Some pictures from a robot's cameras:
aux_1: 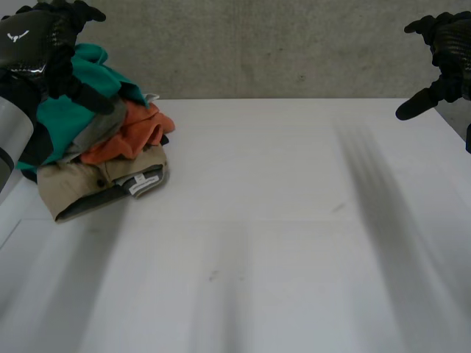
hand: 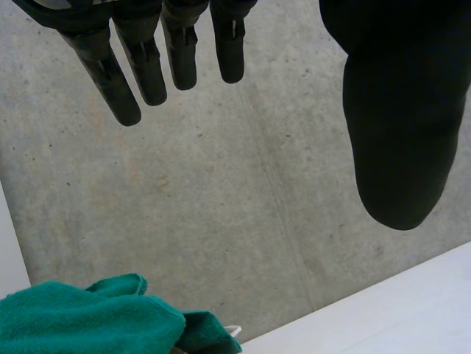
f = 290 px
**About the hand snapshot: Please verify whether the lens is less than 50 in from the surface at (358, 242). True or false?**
True

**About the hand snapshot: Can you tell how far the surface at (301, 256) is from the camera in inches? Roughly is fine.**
28

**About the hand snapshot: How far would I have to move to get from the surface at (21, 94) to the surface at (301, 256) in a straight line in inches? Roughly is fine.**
29

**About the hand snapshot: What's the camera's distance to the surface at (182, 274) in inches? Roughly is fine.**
26

